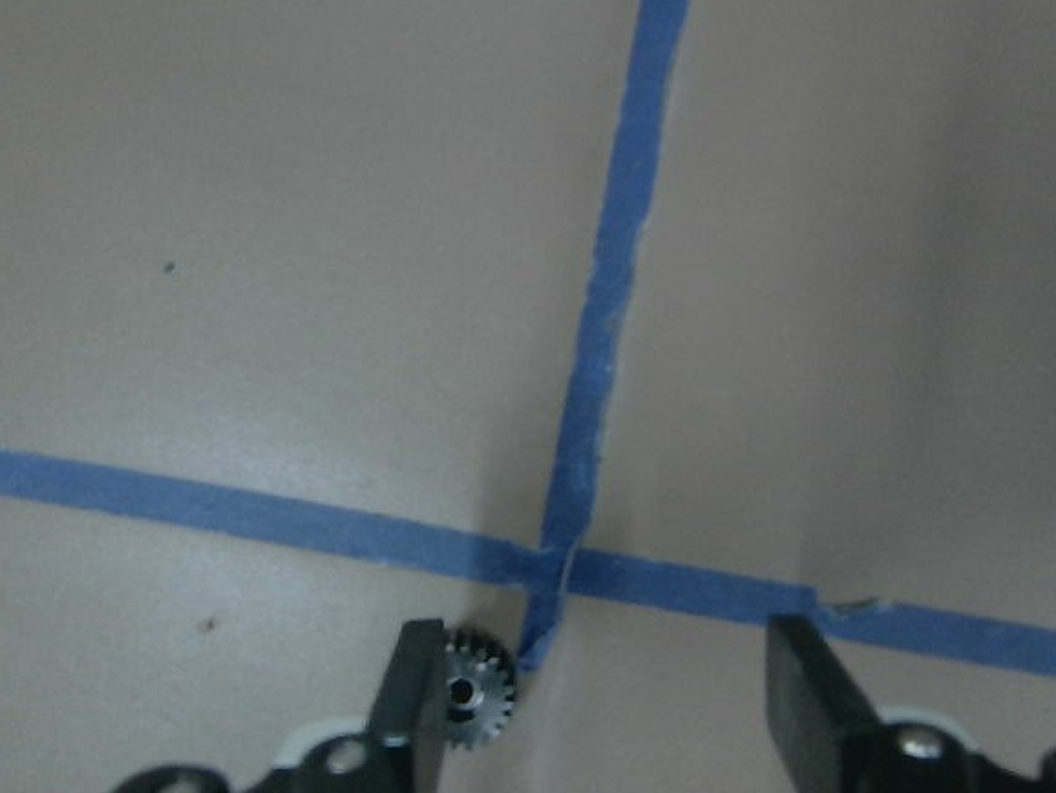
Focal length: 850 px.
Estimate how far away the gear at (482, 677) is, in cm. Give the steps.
Physical size ≈ 2.2 cm
Edge pixels: (482, 633), (482, 742)
Apparent size = 742 - 633 = 109 px
Distance = focal length * physical size / apparent size = 850 * 2.2 / 109 = 17.2 cm
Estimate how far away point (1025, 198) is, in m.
0.178
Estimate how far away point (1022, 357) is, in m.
0.179
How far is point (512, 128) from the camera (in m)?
0.180
